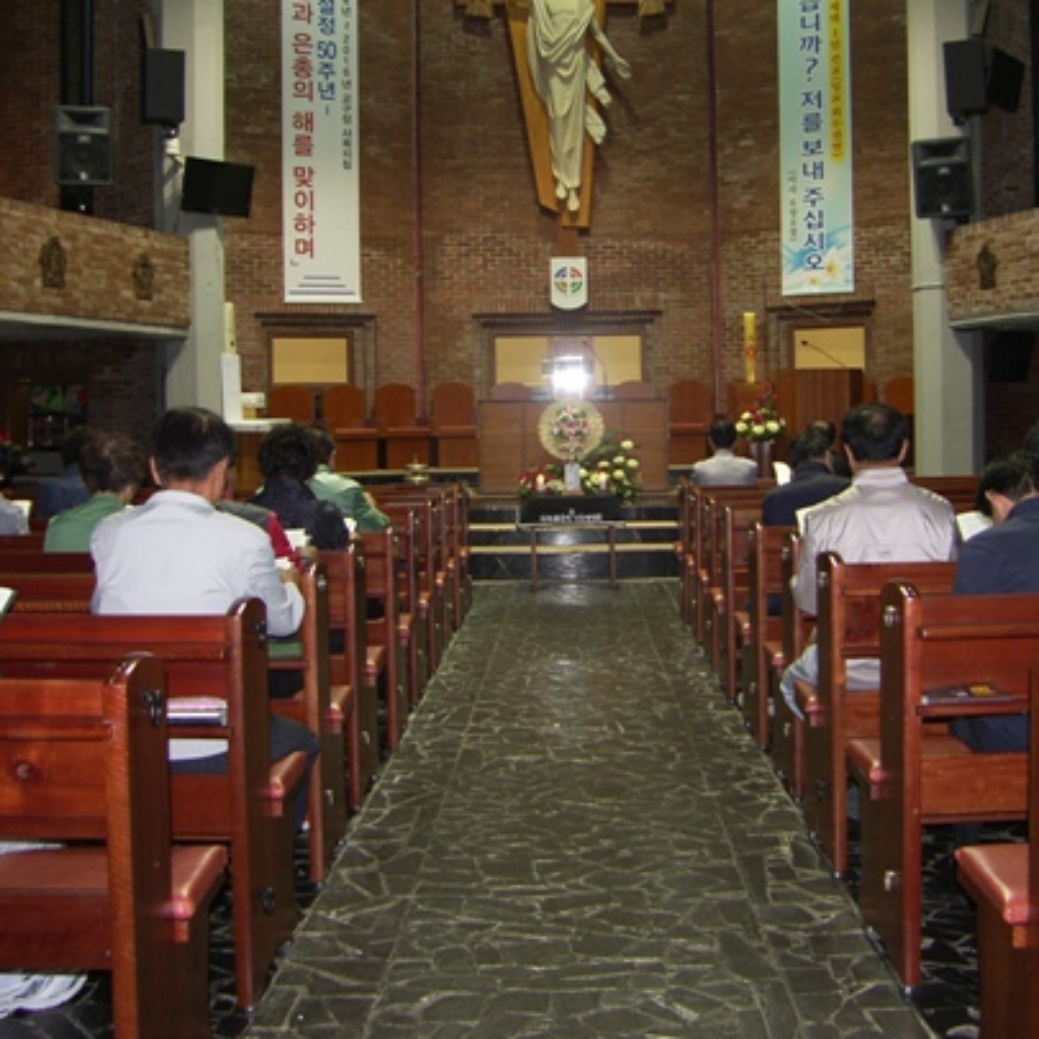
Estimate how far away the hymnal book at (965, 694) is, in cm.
325.0
